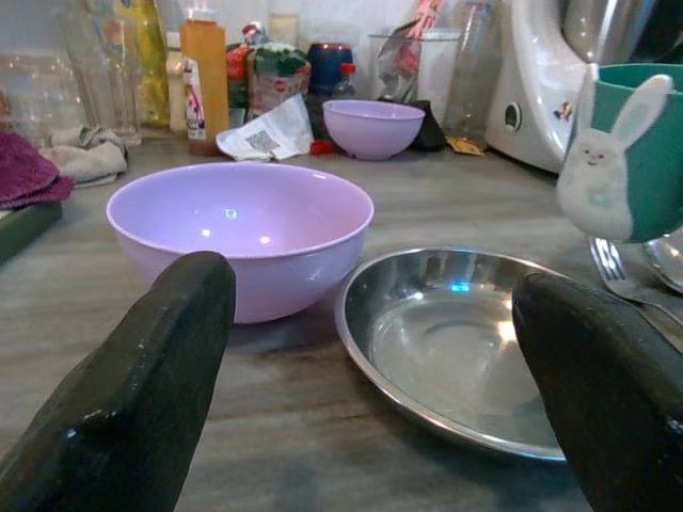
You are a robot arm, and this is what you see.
At what distance from the camera does the surface at (46, 201) appear in inches?

~12.7in.

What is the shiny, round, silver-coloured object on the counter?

A shallow metal dish

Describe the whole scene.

A cluttered kitchen counter with a grey, streaked surface is seen between two dark gripper fingers. Two purple bowls, a shiny metal dish and a green cup with a rabbit on it sit on the counter. Bottles, packets, clear containers, cloths and a white appliance are gathered toward the back and sides.

What's the distance between the surface at (46, 201) and the fork at (623, 280) in inches?

~17.2in.

Give the 3D distance separating the surface at (459, 182) and the surface at (506, 77). Report lengths in inches.

~7.5in.

Pick the nearer of the fork at (623, 280) and the surface at (506, 77).

The fork at (623, 280).

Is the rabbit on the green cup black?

No, the rabbit on the green cup is white.

